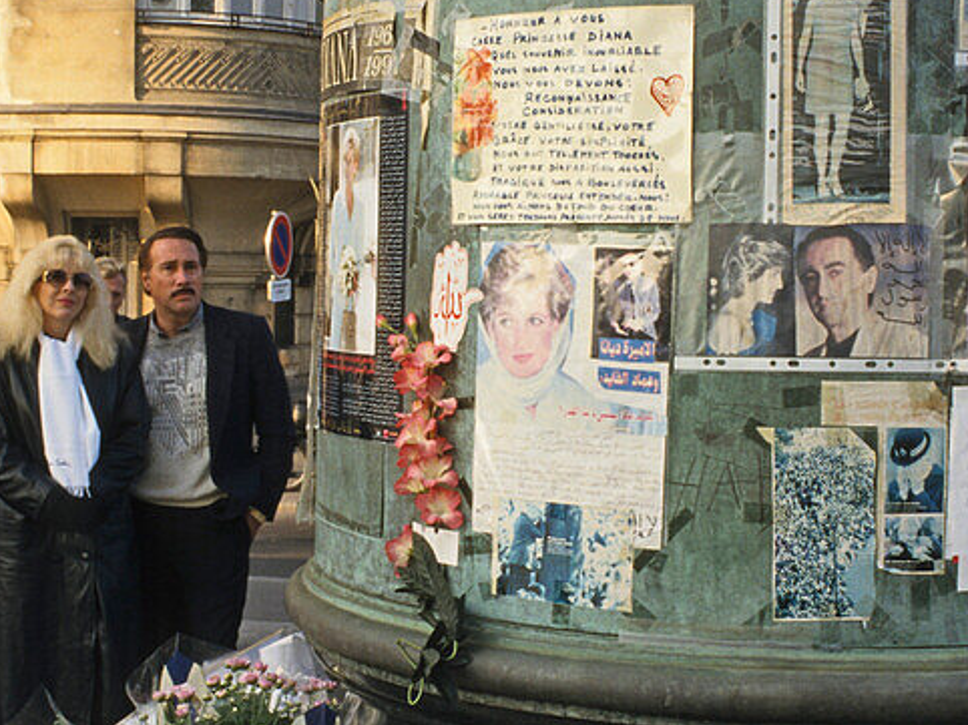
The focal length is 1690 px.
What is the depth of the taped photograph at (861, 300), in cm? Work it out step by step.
Edge pixels: (862, 226), (862, 359)
Actual span ~ 23.4 cm
Span in pixels = 359 - 226 = 133 px
Depth = focal length * actual span / span in pixels = 1690 * 23.4 / 133 = 297.3 cm
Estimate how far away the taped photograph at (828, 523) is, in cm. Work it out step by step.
Edge pixels: (822, 426), (822, 621)
Actual span ~ 34.5 cm
Span in pixels = 621 - 426 = 195 px
Depth = focal length * actual span / span in pixels = 1690 * 34.5 / 195 = 299.0 cm
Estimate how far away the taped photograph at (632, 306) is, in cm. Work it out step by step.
Edge pixels: (660, 235), (659, 361)
Actual span ~ 22.7 cm
Span in pixels = sqrt((660 - 659)**2 + (361 - 235)**2) = 126 px
Depth = focal length * actual span / span in pixels = 1690 * 22.7 / 126 = 304.5 cm
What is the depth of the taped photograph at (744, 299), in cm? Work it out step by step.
Edge pixels: (749, 226), (749, 355)
Actual span ~ 22.9 cm
Span in pixels = 355 - 226 = 129 px
Depth = focal length * actual span / span in pixels = 1690 * 22.9 / 129 = 300.0 cm
